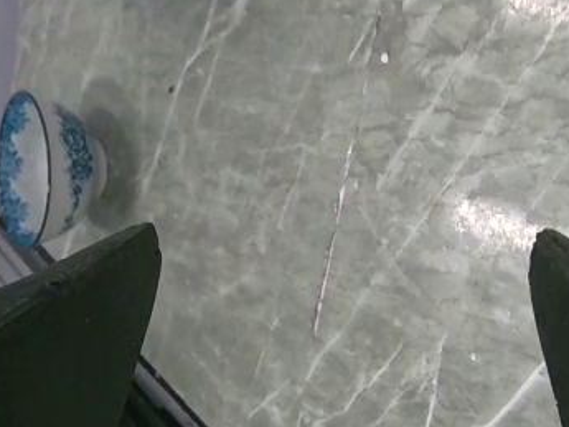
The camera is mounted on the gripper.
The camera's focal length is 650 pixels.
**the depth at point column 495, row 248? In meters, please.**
0.252 m

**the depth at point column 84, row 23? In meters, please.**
0.549 m

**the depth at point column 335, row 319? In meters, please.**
0.330 m

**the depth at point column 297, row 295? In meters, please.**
0.352 m

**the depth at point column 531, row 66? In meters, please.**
0.233 m

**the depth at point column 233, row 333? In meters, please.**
0.403 m

